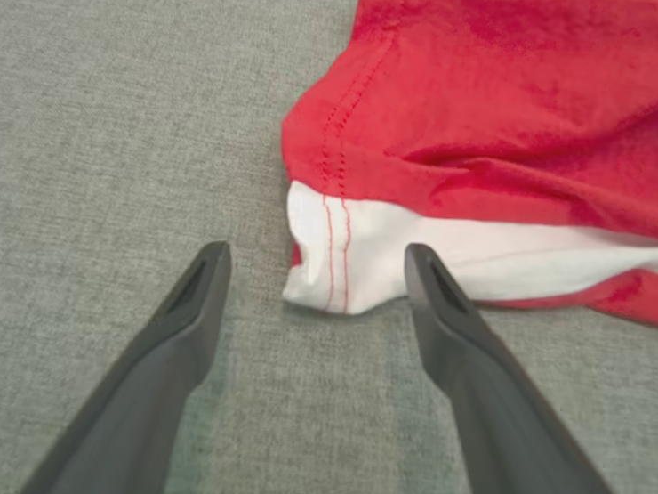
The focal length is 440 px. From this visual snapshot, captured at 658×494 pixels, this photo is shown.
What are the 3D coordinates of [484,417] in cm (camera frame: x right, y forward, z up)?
(2.4, 6.9, -2.6)

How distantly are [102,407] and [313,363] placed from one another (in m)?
0.06

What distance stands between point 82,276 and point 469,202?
4.48 inches

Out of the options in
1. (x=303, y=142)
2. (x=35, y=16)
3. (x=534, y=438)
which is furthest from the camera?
(x=35, y=16)

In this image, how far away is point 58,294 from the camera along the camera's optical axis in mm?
108

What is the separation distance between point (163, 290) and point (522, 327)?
101 millimetres

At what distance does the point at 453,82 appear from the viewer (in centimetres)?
15.0

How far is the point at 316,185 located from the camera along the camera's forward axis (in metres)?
0.12

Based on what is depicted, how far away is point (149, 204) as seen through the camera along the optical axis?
0.12m

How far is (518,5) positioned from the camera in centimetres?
15.0

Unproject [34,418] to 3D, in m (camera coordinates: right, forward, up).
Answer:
(-0.067, 0.095, -0.039)

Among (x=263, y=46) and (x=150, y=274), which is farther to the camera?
(x=263, y=46)

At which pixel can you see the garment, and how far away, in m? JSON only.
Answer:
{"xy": [580, 123], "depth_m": 0.142}

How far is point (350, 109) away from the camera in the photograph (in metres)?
0.14

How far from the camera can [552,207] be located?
138mm

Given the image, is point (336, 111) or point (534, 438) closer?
point (534, 438)

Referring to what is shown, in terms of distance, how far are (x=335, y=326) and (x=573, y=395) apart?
6.7 cm

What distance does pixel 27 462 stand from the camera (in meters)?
0.09
